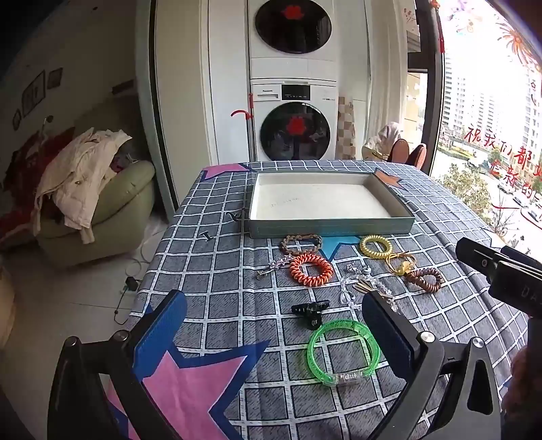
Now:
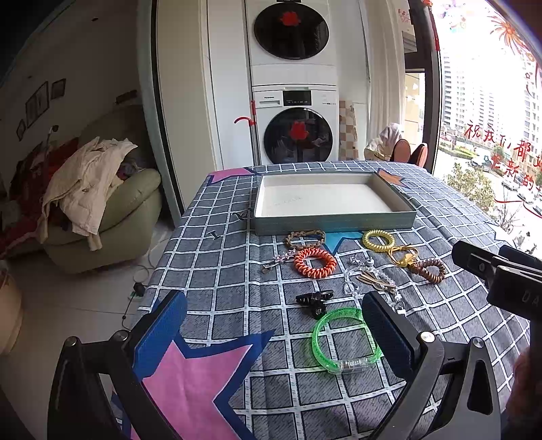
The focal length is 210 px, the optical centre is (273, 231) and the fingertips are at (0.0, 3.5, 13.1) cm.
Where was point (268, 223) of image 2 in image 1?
[263, 226]
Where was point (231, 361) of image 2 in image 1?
[226, 372]
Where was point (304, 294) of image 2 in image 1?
[300, 304]
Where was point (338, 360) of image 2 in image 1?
[333, 373]
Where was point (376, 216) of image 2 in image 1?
[374, 221]
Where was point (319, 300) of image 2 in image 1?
[315, 311]
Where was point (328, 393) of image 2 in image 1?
[323, 406]
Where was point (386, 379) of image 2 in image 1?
[379, 391]
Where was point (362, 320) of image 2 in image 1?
[358, 330]
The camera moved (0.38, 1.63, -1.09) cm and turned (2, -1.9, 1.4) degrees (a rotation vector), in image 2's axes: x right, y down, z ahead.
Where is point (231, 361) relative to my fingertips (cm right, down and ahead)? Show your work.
In image 1: (226, 372)
Lens distortion: too large to triangulate
Estimated depth: about 17.4 cm
Right of the camera: about -4.1 cm
Down from the camera: about 12.8 cm
Offset = (right, down, depth) - fingertips = (-4.1, 12.8, 17.4) - (0.0, 3.5, 13.1) = (-4.1, 9.3, 4.3) cm
Between the fingers? no
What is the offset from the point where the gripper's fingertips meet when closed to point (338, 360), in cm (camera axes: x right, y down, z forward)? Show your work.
In image 1: (333, 373)
Lens distortion: too large to triangulate
Estimated depth: about 15.7 cm
Right of the camera: about 5.9 cm
Down from the camera: about 11.7 cm
Offset = (right, down, depth) - fingertips = (5.9, 11.7, 15.7) - (0.0, 3.5, 13.1) = (5.9, 8.2, 2.6) cm
Between the fingers? no
